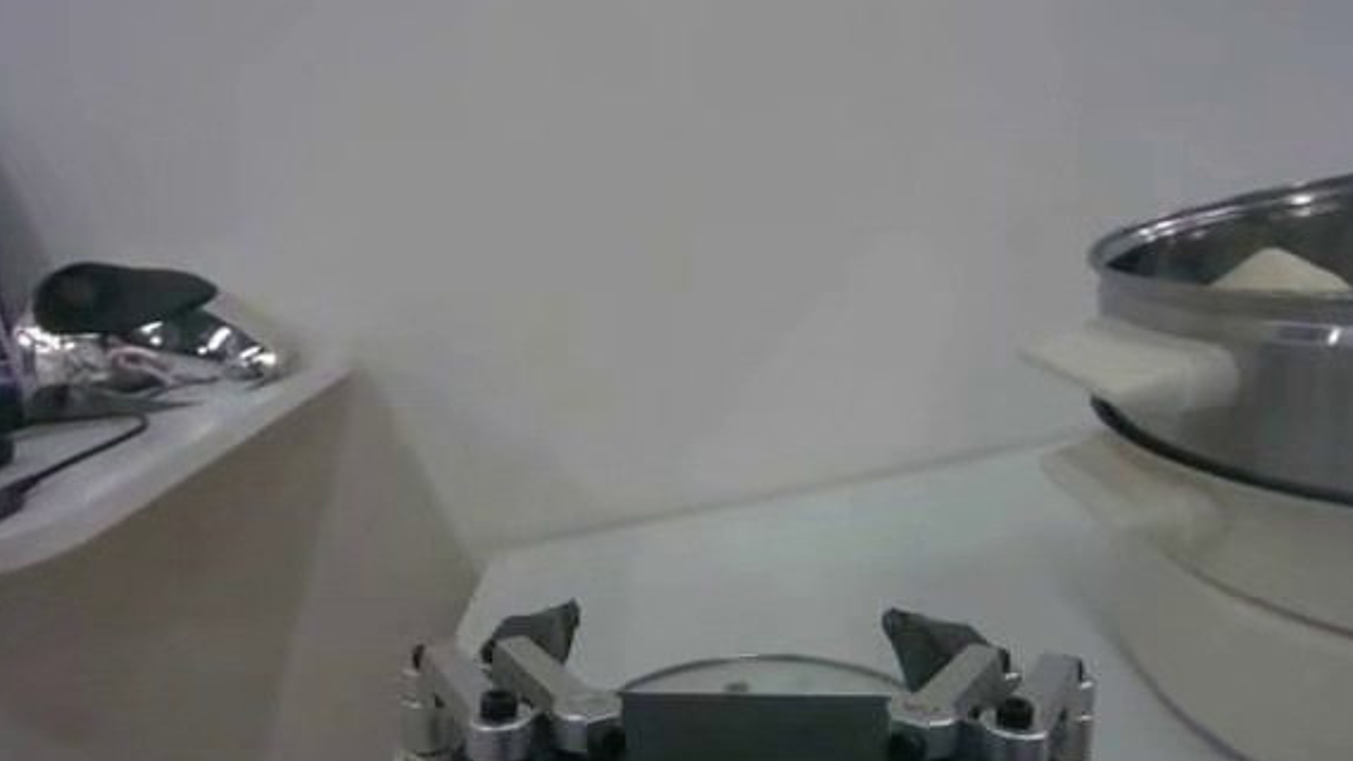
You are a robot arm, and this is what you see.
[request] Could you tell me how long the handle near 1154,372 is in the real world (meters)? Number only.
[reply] 0.08
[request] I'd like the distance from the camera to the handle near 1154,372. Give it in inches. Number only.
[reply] 12
